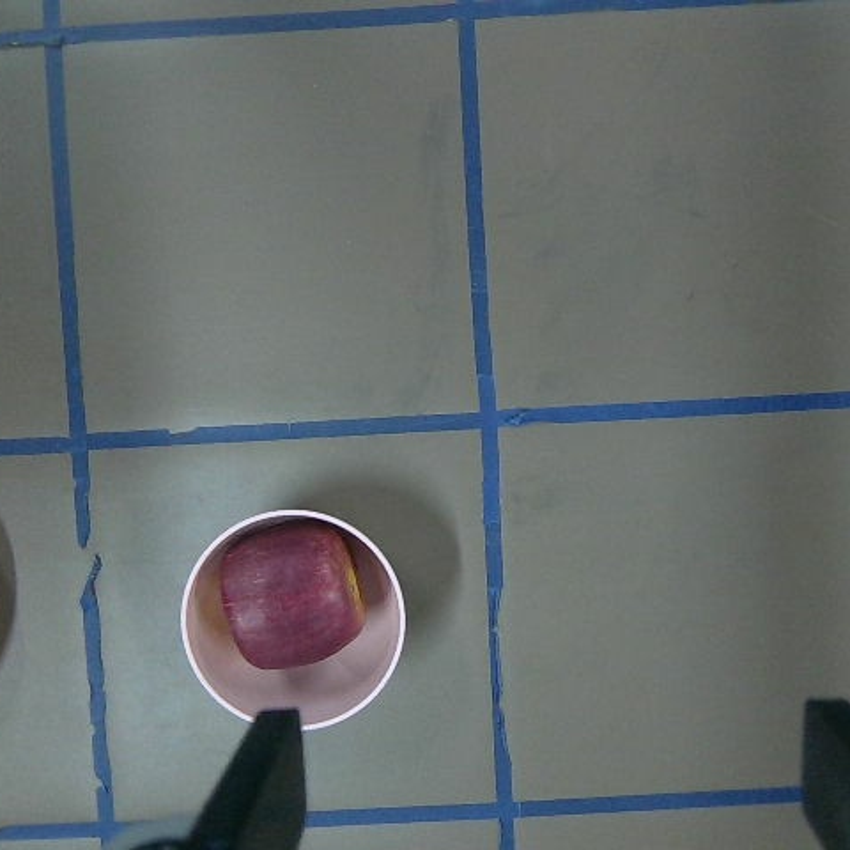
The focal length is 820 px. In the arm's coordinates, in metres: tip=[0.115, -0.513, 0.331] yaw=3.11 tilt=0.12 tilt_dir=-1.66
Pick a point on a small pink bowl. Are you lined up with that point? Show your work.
Small pink bowl: at (332, 689)
Going straight down, the gripper lands at: (509, 533)
Error right in the image ≈ -0.103 m
Error up in the image ≈ -0.084 m
Image right, in the arm's axes = (cos(yaw), sin(yaw)) = (cos(3.11), sin(3.11)) = (-1.000, 0.032)
Image up, in the arm's axes = (-sin(yaw), cos(yaw)) = (-0.032, -1.000)
Move = error right × image right + error up × image up = -0.103 × (-1.000, 0.032) + (-0.084) × (-0.032, -1.000) = (0.106, 0.081) m
Target = tip + move = (0.115, -0.513) + (0.106, 0.081) = (0.221, -0.432) m
Length of the move = √(0.106² + 0.081²) = 0.133 m
Lined up (within 0.02 m)? 0.133 ≥ 0.02, so no
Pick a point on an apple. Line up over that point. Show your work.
Apple: at (289, 579)
Going straight down, the gripper lands at: (509, 533)
Error right in the image ≈ -0.120 m
Error up in the image ≈ -0.018 m
Image right, in the arm's axes = (cos(yaw), sin(yaw)) = (cos(3.11), sin(3.11)) = (-1.000, 0.032)
Image up, in the arm's axes = (-sin(yaw), cos(yaw)) = (-0.032, -1.000)
Move = error right × image right + error up × image up = -0.120 × (-1.000, 0.032) + (-0.018) × (-0.032, -1.000) = (0.121, 0.014) m
Target = tip + move = (0.115, -0.513) + (0.121, 0.014) = (0.236, -0.499) m
Length of the move = √(0.121² + 0.014²) = 0.122 m
Lined up before the move (within 0.02 m)? 0.122 ≥ 0.02, so no
